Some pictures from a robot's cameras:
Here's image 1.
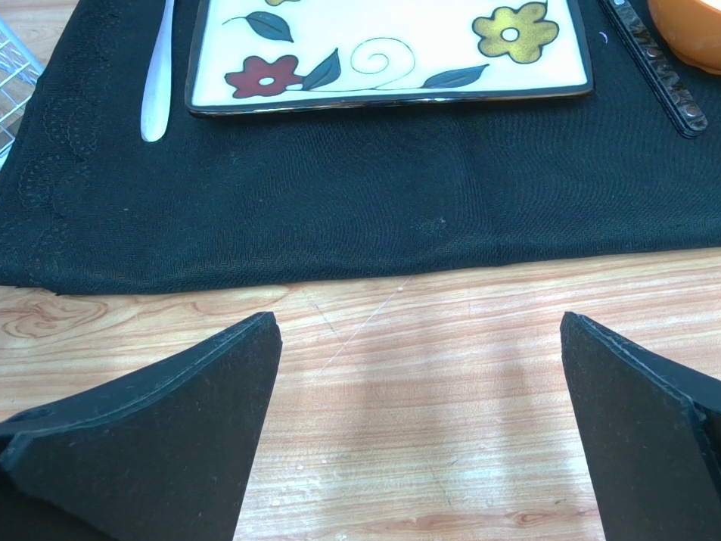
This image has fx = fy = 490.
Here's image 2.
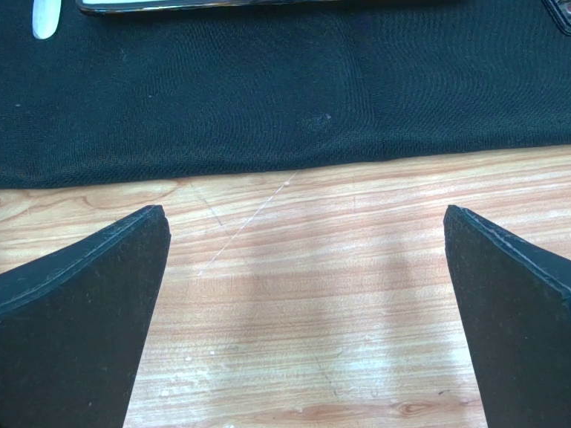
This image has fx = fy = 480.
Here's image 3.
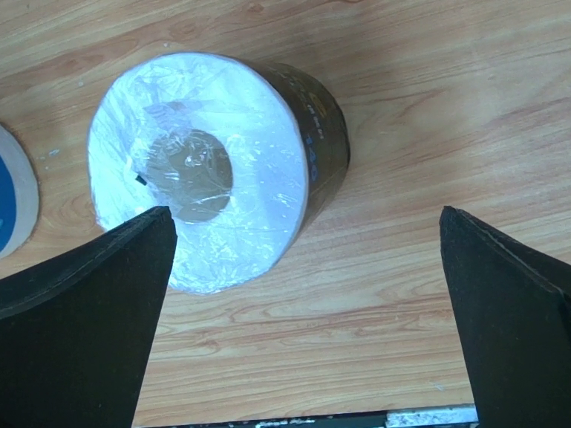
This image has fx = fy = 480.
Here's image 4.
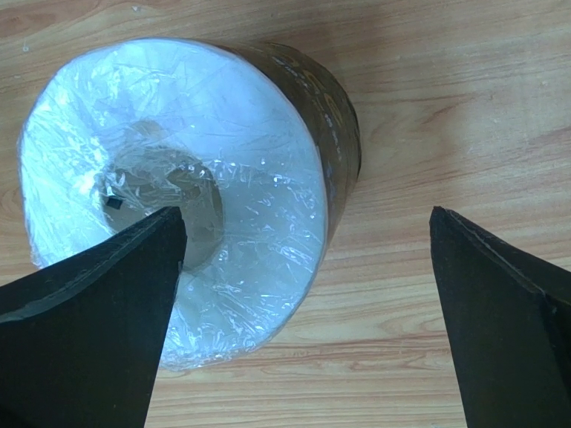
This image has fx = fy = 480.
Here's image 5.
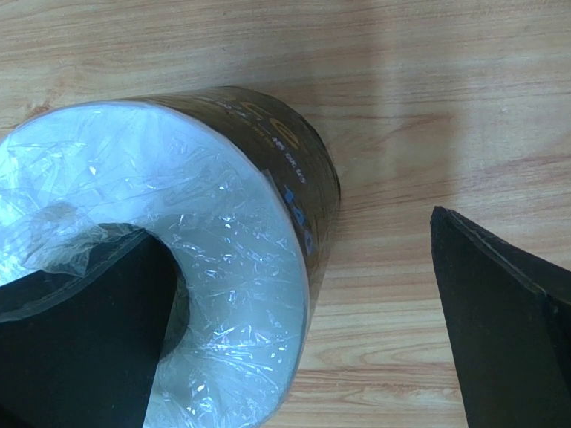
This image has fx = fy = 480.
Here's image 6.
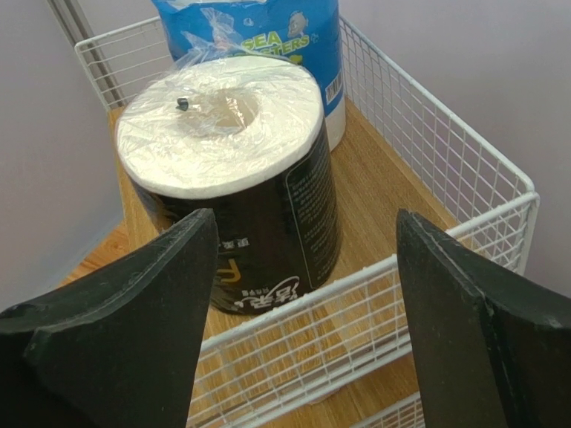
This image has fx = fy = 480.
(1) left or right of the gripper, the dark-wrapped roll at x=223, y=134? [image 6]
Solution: left
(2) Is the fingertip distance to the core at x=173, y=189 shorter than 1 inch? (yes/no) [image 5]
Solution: no
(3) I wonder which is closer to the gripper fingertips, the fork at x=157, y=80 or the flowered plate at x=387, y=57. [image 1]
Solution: the flowered plate
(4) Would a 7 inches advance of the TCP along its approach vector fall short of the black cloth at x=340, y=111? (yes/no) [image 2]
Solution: no
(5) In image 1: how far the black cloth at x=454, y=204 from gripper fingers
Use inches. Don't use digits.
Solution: four inches
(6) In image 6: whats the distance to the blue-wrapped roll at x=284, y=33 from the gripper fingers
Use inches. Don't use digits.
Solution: six inches
